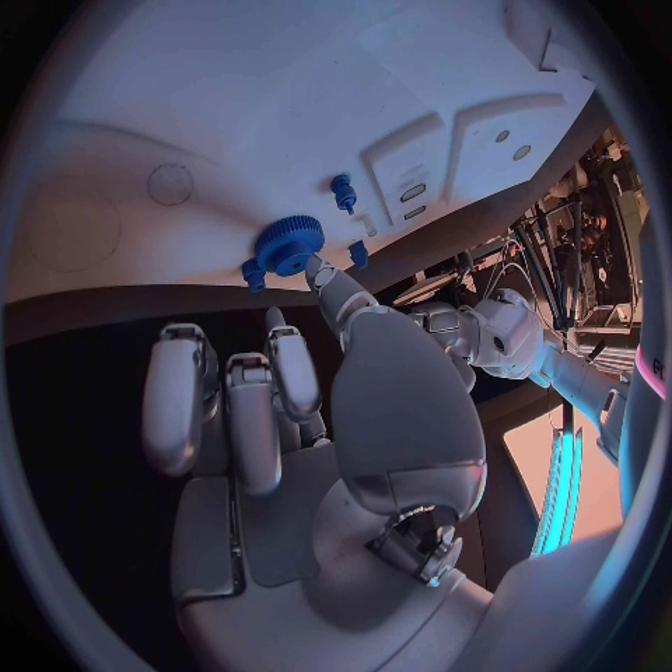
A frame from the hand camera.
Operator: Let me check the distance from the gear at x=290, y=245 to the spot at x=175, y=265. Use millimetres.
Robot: That's roughly 91 millimetres.
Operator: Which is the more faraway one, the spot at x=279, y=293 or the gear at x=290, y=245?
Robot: The spot at x=279, y=293 lies farther out.
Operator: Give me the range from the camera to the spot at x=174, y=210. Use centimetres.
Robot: The depth is 7.2 centimetres.
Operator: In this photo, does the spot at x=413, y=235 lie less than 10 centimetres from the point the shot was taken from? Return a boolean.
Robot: False
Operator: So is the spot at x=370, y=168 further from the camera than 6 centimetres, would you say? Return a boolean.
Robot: True
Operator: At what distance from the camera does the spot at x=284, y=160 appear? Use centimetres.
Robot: Estimated at 8.1 centimetres.
